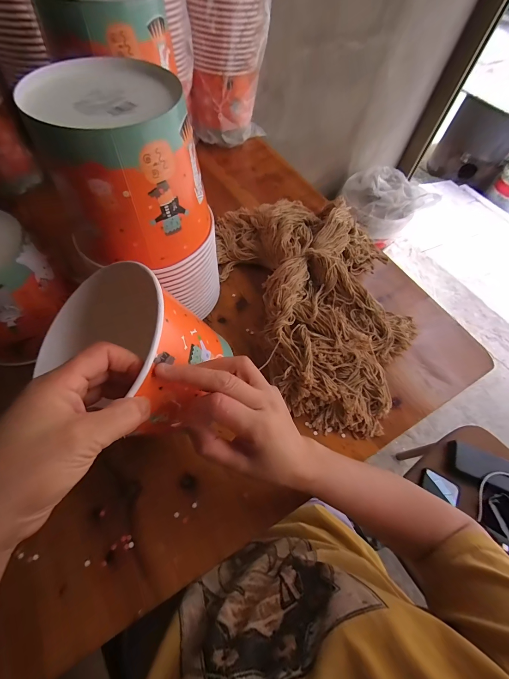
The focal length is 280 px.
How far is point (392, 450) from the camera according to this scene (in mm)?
1045

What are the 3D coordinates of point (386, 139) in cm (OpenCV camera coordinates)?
(56.4, -85.6, 120.9)

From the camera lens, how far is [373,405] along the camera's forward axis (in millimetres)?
369

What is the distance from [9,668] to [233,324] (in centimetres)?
41.5

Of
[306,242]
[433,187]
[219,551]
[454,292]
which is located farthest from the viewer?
[433,187]

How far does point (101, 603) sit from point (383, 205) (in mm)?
1305

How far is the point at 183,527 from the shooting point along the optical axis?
1.015ft

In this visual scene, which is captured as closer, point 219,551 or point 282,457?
point 282,457

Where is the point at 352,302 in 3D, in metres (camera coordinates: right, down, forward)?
(0.139, -0.052, 0.402)

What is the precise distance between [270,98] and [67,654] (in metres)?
1.185

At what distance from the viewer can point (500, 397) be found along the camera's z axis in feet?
3.769

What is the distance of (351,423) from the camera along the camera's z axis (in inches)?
14.16

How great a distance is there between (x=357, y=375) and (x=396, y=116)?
1.293m

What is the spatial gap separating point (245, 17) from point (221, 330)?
591 millimetres

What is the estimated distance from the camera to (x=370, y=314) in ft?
1.339

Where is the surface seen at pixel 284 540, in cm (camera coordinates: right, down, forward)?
(3.8, 25.4, 35.8)

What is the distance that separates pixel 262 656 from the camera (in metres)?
0.209

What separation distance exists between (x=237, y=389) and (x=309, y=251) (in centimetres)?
29.3

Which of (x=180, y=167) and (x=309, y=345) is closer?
(x=180, y=167)

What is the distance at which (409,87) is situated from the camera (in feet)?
3.452

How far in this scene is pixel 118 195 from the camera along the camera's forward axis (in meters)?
0.246

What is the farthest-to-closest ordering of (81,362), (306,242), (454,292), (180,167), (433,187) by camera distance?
(433,187), (454,292), (306,242), (180,167), (81,362)

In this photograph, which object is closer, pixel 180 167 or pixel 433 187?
pixel 180 167
